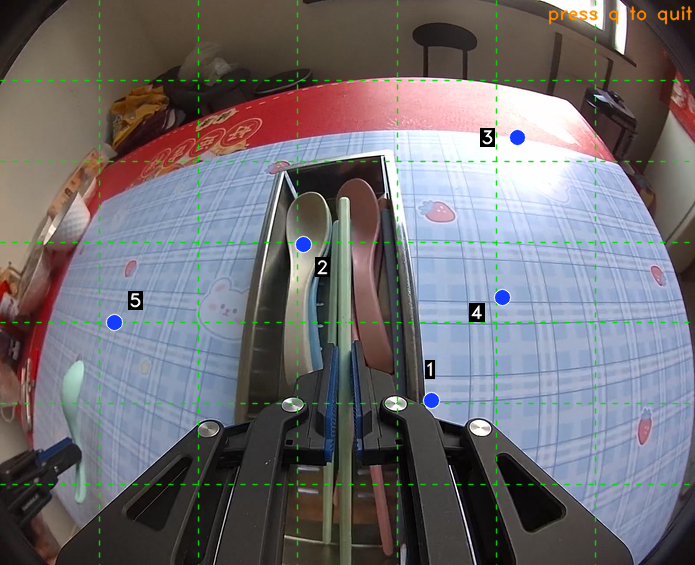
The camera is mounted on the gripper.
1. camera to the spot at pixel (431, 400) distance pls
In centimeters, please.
14.4 centimeters.
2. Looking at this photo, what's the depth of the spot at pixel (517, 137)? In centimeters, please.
23.5 centimeters.
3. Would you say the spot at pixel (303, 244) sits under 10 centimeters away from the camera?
No.
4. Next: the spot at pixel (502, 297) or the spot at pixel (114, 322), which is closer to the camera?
The spot at pixel (502, 297).
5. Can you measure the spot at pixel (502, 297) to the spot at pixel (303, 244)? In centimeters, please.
14.5 centimeters.
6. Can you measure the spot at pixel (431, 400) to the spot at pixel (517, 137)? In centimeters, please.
30.9 centimeters.
